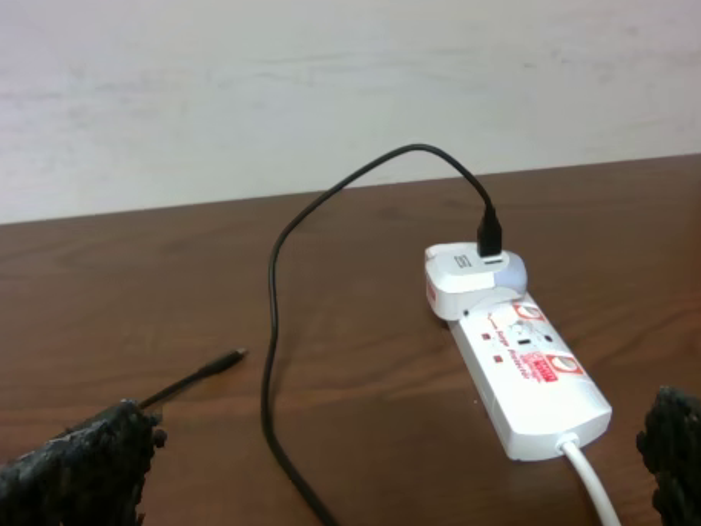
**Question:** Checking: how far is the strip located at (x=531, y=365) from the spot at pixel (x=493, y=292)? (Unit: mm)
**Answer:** Just about 60 millimeters.

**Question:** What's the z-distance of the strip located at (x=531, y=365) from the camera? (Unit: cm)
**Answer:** I'd estimate 30 centimeters.

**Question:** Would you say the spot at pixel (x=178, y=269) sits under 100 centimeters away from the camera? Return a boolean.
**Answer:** True

